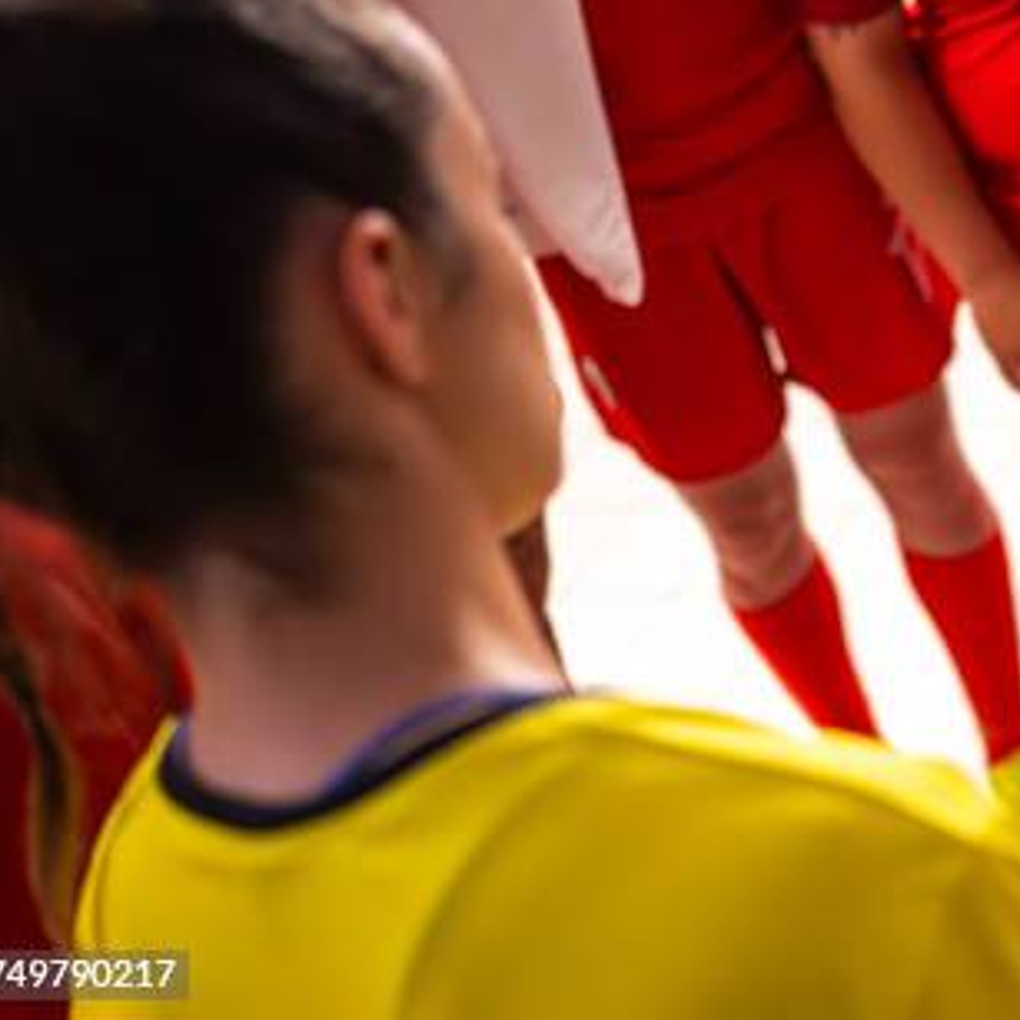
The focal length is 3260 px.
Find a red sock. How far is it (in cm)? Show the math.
Pixel: (978, 636)
Endpoints: (955, 556), (1015, 752)
Apparent size = √((1015 - 955)² + (752 - 556)²) = 205 px
True size ≈ 19.2 cm
Depth = focal length × true size / apparent size = 3260 × 19.2 / 205 = 305.3 cm
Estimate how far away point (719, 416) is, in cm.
288.1
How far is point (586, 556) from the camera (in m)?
3.945
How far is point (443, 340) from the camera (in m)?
1.698
